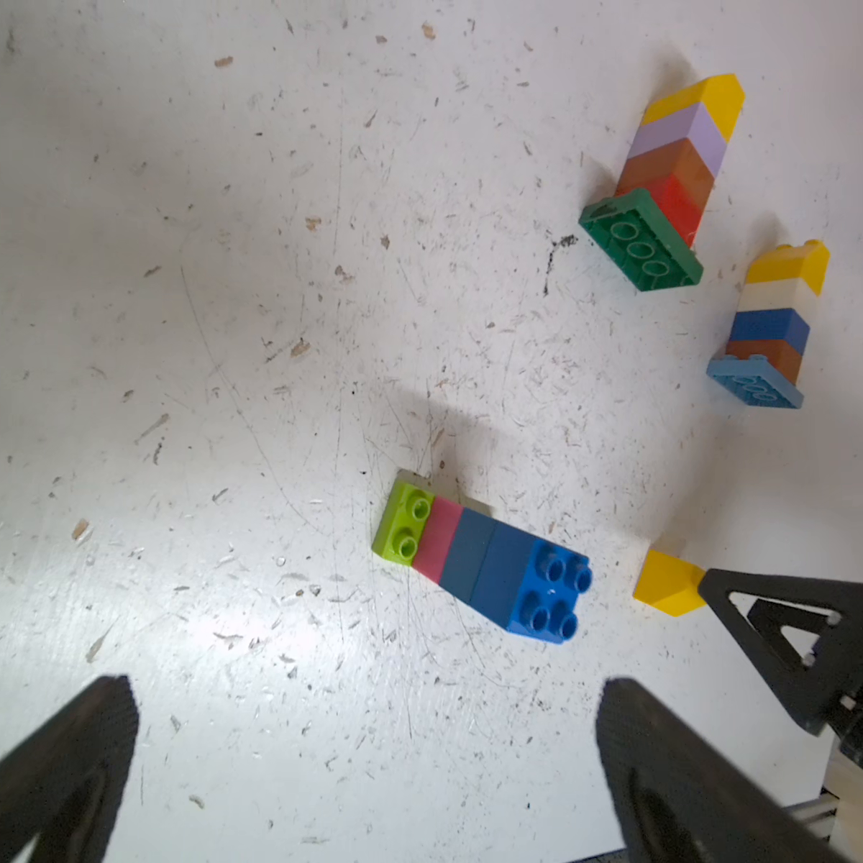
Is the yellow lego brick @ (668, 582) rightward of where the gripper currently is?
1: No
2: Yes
2
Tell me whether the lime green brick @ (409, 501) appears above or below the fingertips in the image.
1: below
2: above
2
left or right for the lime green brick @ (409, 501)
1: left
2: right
2
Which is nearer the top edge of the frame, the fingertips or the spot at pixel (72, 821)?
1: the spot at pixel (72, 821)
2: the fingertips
2
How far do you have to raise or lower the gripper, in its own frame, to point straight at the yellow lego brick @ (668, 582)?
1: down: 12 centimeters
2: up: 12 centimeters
1
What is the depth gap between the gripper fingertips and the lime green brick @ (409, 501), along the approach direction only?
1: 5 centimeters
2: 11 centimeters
2
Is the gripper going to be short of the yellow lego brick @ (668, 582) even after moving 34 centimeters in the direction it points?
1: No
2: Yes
1
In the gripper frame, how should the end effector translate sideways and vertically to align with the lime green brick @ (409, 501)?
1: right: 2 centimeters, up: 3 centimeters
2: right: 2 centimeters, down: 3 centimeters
2
